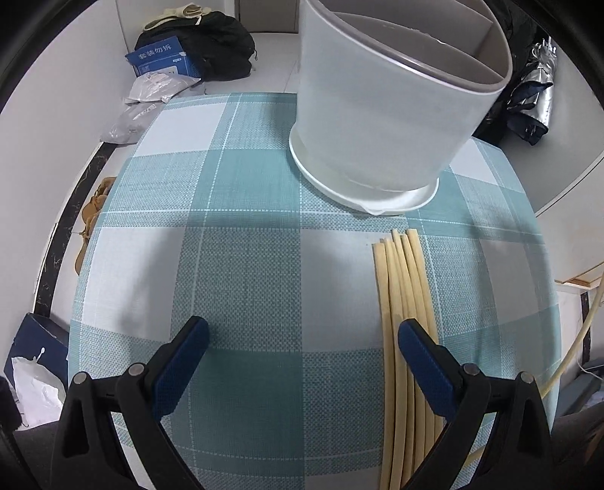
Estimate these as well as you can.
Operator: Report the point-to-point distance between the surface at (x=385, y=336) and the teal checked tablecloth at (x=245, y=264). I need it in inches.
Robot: 3.4 inches
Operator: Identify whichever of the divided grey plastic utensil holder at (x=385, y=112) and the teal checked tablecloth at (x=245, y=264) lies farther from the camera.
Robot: The teal checked tablecloth
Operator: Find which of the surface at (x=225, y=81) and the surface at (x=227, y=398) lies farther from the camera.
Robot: The surface at (x=225, y=81)
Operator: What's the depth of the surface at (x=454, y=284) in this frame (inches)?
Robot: 5.2 inches
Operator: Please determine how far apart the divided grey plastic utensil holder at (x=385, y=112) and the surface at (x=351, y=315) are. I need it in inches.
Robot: 4.0 inches
